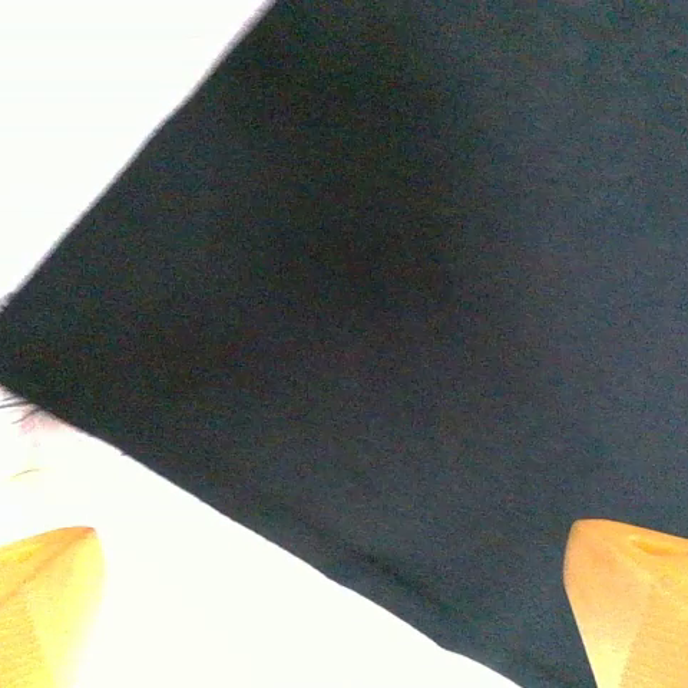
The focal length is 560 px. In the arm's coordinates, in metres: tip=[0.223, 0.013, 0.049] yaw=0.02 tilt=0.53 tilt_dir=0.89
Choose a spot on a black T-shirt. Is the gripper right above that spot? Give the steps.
Black T-shirt: at (423, 297)
Spot straight below the gripper: (272, 481)
Offset right in the picture ≈ 0.040 m
Offset up in the picture ≈ 0.043 m
Picture right, in the arm's axes = (cos(yaw), sin(yaw)) = (cos(0.02), sin(0.02)) = (1.000, 0.020)
Picture up, in the arm's axes = (-sin(yaw), cos(yaw)) = (-0.020, 1.000)
Move = offset right × picture right + offset up × picture up = 0.040 × (1.000, 0.020) + 0.043 × (-0.020, 1.000) = (0.039, 0.044) m
Target = tip + move = (0.223, 0.013) + (0.039, 0.044) = (0.262, 0.057) m
Distance to move = √(0.039² + 0.044²) = 0.059 m
Lined up (within 0.02 m)? 0.059 ≥ 0.02, so no
